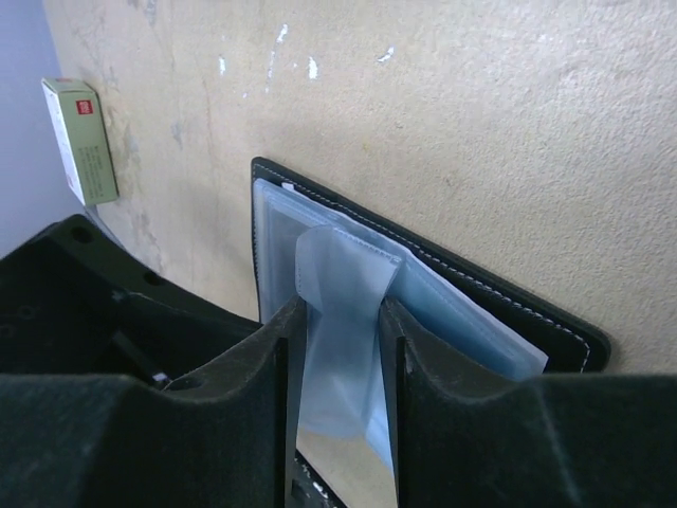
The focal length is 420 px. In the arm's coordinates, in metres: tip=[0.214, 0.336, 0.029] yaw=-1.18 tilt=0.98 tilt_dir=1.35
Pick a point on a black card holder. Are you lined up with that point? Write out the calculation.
Black card holder: pixel (577, 346)
Spot straight below the gripper: (344, 303)
Error right in the picture ~ 0.074 m
Error up in the picture ~ 0.014 m (as if seen from straight overhead; perspective puts the point's pixel below the landing spot)
Picture right, in the arm's axes = (cos(yaw), sin(yaw)) = (cos(-1.18), sin(-1.18)) = (0.381, -0.925)
Picture up, in the arm's axes = (-sin(yaw), cos(yaw)) = (0.925, 0.381)
Move = error right * picture right + error up * picture up = 0.074 * (0.381, -0.925) + 0.014 * (0.925, 0.381) = (0.041, -0.063) m
Target = tip + move = (0.214, 0.336) + (0.041, -0.063) = (0.255, 0.273) m
Distance to move = sqrt(0.041**2 + (-0.063)**2) = 0.075 m
Lined up (within 0.02 m)? 0.075 >= 0.02, so no
